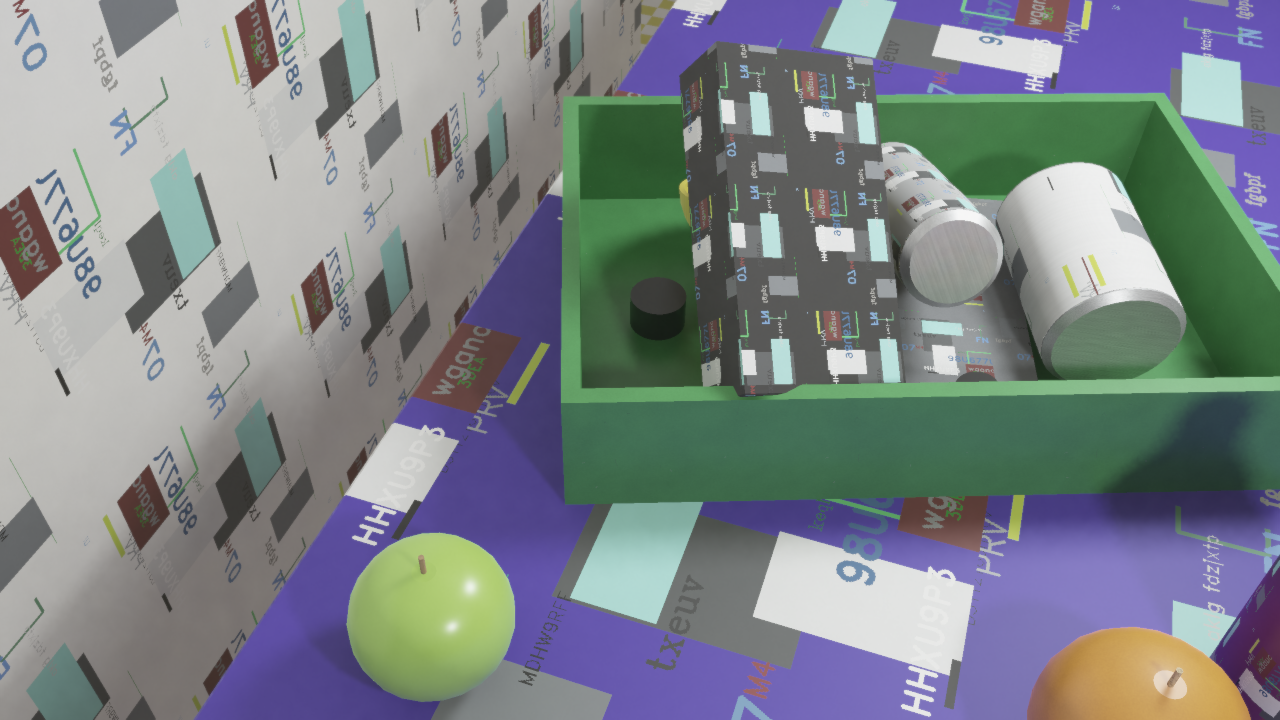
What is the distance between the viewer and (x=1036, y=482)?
0.59 m

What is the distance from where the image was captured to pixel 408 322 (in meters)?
1.20

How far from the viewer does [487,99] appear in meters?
1.26

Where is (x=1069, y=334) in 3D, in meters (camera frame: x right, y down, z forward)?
(0.223, -0.013, 0.603)

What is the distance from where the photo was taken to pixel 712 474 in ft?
1.89

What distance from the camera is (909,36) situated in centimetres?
93.0

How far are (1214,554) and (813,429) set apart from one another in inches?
8.31

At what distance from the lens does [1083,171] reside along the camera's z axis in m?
0.65

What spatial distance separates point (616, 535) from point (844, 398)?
0.431ft

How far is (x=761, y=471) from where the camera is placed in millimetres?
576

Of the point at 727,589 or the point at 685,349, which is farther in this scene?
the point at 685,349

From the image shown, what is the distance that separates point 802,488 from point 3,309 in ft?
1.52

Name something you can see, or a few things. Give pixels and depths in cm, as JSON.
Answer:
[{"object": "box", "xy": [789, 220], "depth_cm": 55.9}, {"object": "cap", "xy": [657, 308], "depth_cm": 65.9}]

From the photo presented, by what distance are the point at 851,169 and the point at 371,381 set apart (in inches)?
27.35

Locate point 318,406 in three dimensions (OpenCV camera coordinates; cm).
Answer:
(-29.3, 4.2, 106.0)

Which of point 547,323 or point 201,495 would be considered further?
point 201,495

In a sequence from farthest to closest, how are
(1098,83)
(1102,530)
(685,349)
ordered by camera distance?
(1098,83)
(685,349)
(1102,530)

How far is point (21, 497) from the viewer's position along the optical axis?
2.359ft
